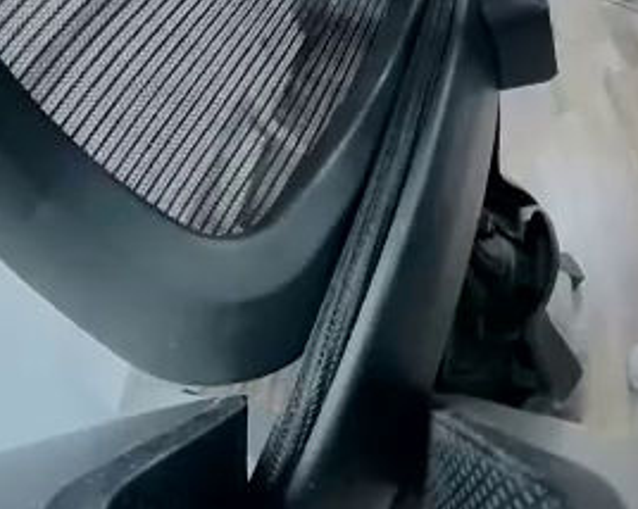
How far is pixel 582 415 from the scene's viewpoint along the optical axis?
0.724 metres

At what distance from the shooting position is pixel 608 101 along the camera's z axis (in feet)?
3.053

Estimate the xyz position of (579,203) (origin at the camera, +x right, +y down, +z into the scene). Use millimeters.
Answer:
(774, -141, 920)

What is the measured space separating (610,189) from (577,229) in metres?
0.160

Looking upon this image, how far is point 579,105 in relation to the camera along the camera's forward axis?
100.5 centimetres

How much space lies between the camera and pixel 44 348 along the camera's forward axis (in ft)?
4.323

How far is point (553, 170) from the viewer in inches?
39.99

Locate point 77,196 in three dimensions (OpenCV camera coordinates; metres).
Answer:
(-0.073, -0.016, 0.096)

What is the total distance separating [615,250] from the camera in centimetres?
80.3

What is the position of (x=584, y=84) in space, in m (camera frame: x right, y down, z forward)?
(0.941, -0.588, 1.011)

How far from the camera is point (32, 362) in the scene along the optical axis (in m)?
1.270

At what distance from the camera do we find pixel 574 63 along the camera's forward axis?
106.3 cm

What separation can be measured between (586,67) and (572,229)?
0.658 metres

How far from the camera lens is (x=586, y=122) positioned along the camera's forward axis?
0.971 meters
